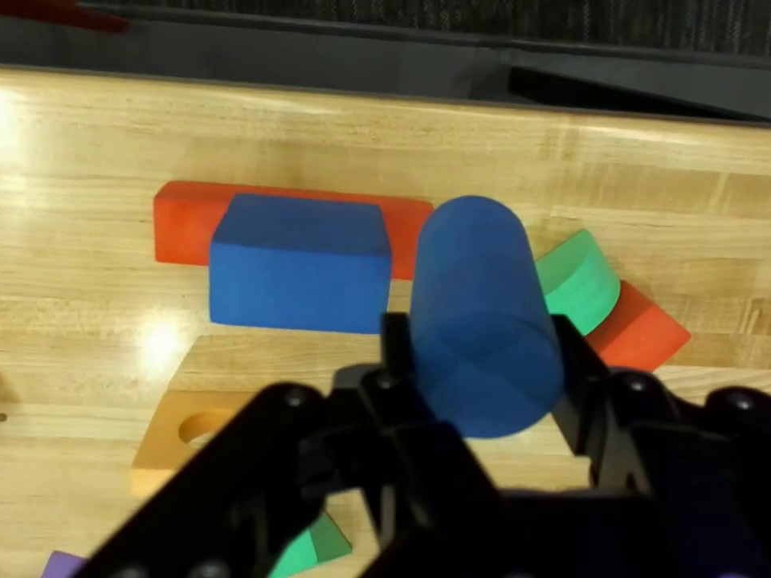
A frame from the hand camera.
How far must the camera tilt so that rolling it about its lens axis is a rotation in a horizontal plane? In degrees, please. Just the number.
24
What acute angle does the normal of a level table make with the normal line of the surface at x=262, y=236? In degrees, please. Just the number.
89
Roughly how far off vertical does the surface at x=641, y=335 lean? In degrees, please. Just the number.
87
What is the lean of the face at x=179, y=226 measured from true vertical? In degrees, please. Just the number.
81
